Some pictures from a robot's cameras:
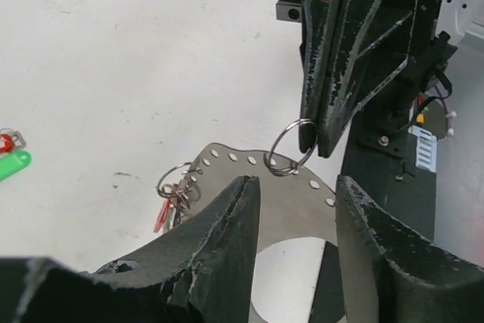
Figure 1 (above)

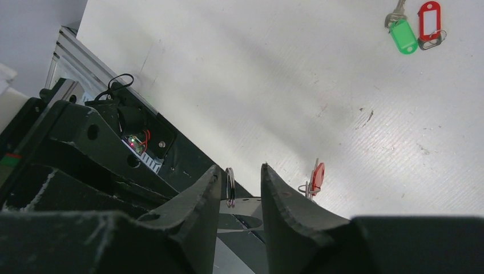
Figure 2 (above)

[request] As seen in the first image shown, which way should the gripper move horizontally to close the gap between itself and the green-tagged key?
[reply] left
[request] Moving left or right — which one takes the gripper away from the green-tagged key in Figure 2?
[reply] left
